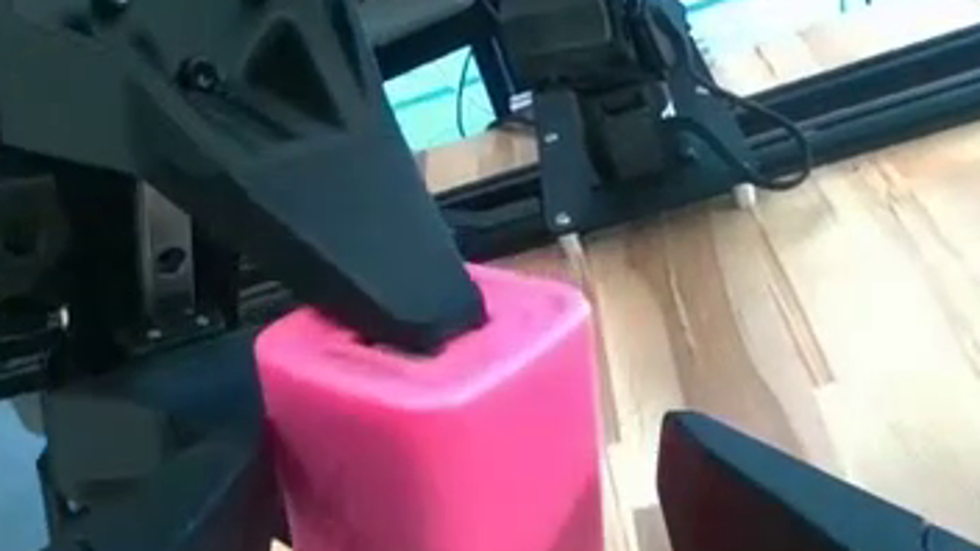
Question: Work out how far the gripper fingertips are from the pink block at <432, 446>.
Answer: 2.0 cm.

